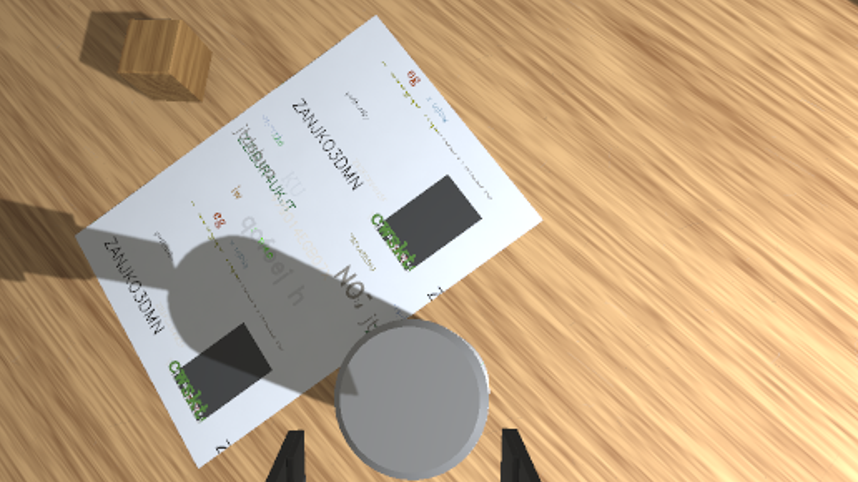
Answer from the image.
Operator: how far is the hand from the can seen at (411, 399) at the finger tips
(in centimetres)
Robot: It measures 5.8 cm.
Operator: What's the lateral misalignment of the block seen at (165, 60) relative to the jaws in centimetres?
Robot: 17.2 cm left, approximately.
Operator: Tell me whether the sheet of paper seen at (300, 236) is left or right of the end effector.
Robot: Left, no doubt.
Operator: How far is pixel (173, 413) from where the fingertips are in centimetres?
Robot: Distance is 25.6 cm.
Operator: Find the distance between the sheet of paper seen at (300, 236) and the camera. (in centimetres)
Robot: That's 37.8 cm.
